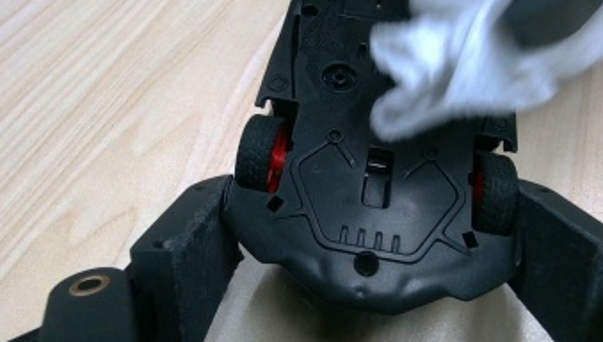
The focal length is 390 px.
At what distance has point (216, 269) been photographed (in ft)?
0.27

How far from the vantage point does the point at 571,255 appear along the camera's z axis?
64 millimetres

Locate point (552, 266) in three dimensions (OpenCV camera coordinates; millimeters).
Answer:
(47, 18, 69)

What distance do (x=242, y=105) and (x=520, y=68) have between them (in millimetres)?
99

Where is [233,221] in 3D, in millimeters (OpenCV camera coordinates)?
(-14, 10, 81)

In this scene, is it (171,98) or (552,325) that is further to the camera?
(171,98)

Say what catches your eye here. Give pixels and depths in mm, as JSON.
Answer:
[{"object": "wipe", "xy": [459, 59], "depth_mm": 77}, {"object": "black toy car", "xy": [372, 219], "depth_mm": 76}]

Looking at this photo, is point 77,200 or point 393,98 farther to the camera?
point 77,200

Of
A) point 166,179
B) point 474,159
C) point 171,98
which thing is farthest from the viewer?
point 171,98

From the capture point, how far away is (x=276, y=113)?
9.2 centimetres

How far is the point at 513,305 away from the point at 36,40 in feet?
0.75

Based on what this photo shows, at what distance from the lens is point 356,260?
0.240 ft

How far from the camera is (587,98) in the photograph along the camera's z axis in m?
0.13

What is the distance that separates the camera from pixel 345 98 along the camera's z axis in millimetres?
87

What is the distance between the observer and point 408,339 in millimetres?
99

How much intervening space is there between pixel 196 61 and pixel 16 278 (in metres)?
0.10

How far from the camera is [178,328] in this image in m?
0.07

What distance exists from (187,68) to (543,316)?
15.2cm
